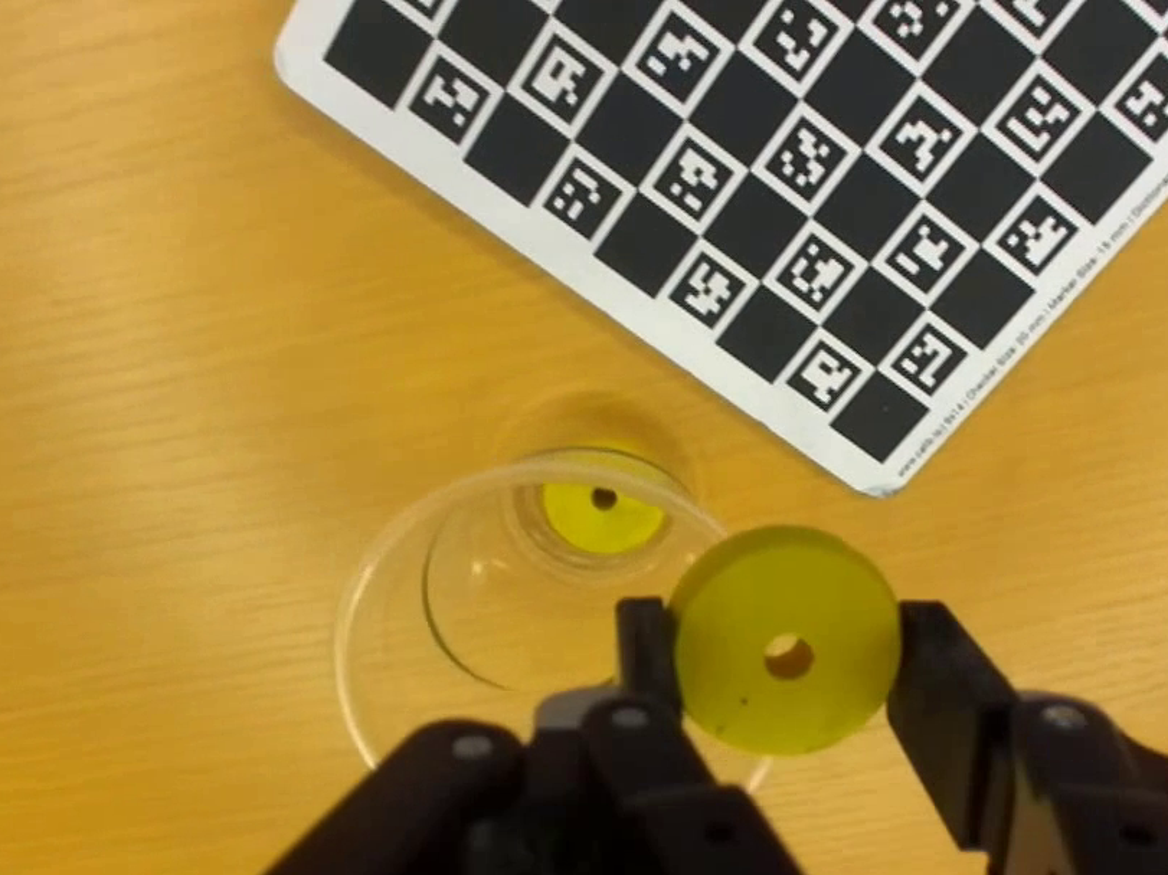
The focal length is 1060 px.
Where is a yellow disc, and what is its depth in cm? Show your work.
Position in the image: (771, 582)
Edge pixels: (775, 526), (799, 755)
Size in the image = √((799 − 775)² + (755 − 526)²) = 230 px
True size ≈ 3.7 cm
Depth = focal length × true size / size in the image = 1060 × 3.7 / 230 = 17.1 cm
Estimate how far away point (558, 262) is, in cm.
27.6
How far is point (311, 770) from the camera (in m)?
0.37
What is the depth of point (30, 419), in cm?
32.2
